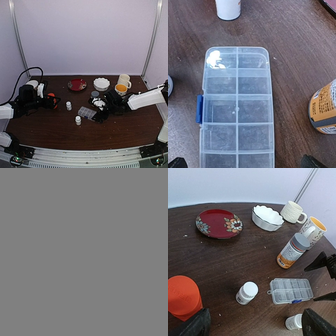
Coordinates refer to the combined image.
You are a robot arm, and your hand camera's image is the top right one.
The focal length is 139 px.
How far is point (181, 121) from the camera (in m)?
0.131
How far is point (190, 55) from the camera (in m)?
0.154
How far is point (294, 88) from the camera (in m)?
0.146
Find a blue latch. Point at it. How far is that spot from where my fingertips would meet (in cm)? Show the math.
Where the fingertips would meet: at (243, 166), depth ≈ 9.2 cm
Blue latch: at (199, 109), depth ≈ 12.3 cm
Ahead = object depth - fingertip depth = 12.3 - 9.2 = 3.1 cm
Right of the fingertips ≈ -4.0 cm
Down from the fingertips ≈ -3.9 cm
Distance = √(ahead² + right² + down²) = √(3.1² + (-4.0)² + (-3.9)²) = 6.4 cm
